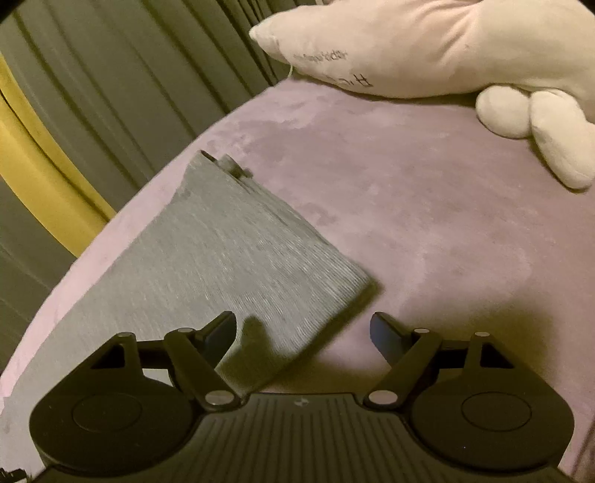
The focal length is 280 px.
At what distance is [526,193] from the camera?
14.9cm

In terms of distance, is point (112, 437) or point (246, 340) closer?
point (112, 437)

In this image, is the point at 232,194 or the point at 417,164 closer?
the point at 417,164

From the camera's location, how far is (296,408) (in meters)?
0.054

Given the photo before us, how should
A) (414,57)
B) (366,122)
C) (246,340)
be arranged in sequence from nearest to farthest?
1. (246,340)
2. (414,57)
3. (366,122)

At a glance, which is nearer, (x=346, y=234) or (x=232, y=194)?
(x=346, y=234)

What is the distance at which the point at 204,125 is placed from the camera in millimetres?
1122

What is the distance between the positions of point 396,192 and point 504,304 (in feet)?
0.377

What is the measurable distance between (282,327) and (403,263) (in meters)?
0.082

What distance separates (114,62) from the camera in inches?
28.95

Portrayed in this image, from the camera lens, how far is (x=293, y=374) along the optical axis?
14.6 cm

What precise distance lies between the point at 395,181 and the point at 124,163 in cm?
120.2

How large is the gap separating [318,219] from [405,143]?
115mm

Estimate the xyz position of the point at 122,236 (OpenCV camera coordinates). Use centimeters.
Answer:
(-31.3, -2.9, 39.9)

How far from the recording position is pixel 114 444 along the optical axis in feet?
0.112

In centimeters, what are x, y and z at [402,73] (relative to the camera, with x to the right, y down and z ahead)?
(10.2, -18.9, 23.2)

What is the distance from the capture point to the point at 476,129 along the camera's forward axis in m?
0.208

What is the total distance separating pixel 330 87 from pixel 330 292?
35.4 centimetres

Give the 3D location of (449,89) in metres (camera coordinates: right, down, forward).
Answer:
(0.151, -0.171, 0.223)

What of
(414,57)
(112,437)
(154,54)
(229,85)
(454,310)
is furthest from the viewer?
(229,85)

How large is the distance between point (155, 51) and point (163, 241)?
113.9 cm

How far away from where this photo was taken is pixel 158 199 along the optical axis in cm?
41.2

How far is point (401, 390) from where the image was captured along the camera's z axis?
0.060 m
